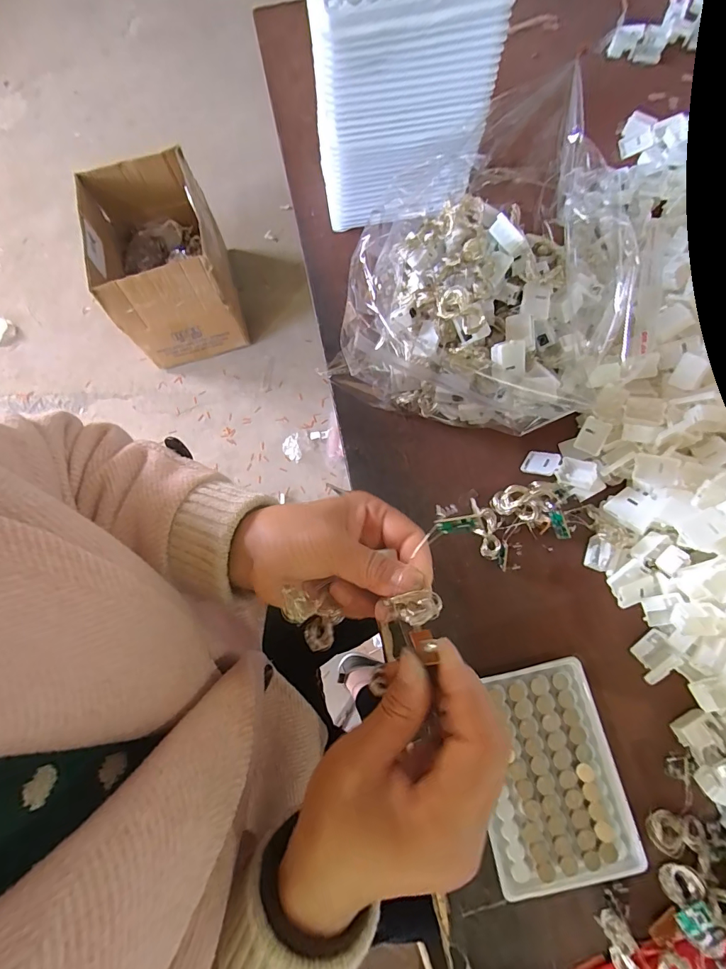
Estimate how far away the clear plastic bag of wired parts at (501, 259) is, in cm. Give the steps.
Edge pixels: (516, 90), (516, 435)
Real span ≈ 27.6 cm
Apparent span = 435 - 90 = 345 px
Focal length ≈ 410 px
Depth = focal length · real span / apparent span = 410 · 27.6 / 345 = 32.8 cm
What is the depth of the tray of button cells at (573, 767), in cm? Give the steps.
Edge pixels: (524, 668), (576, 890)
Real span ≈ 15.6 cm
Apparent span = √((576 - 524)² + (890 - 668)²) = 228 px
Depth = focal length · real span / apparent span = 410 · 15.6 / 228 = 28.1 cm
